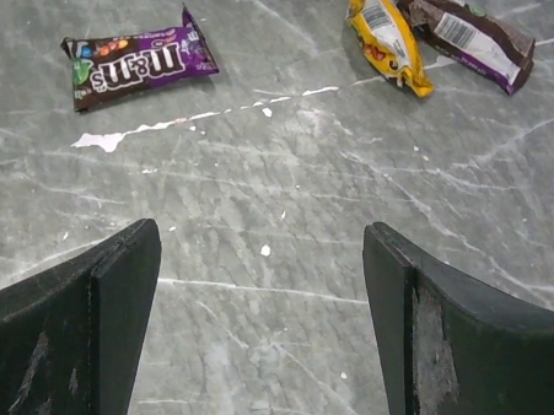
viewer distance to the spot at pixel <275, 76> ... 394 millimeters
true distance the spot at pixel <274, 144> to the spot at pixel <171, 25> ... 142 millimeters
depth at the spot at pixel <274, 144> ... 375 millimeters
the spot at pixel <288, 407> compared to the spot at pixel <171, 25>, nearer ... The spot at pixel <288, 407>
